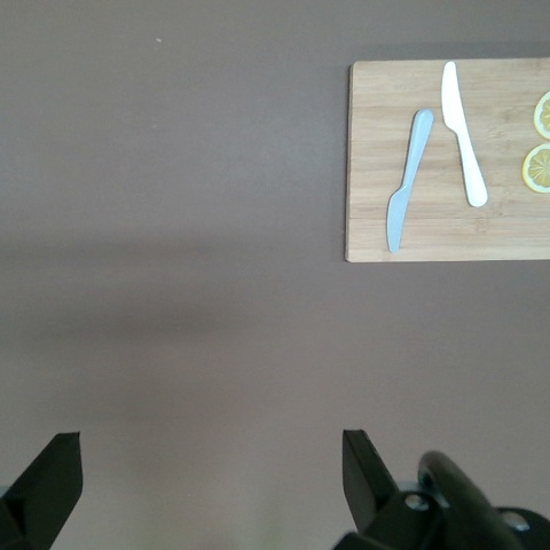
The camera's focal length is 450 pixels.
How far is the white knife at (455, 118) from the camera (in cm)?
53.6
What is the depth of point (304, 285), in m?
0.581
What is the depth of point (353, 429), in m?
0.620
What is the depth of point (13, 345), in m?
0.597
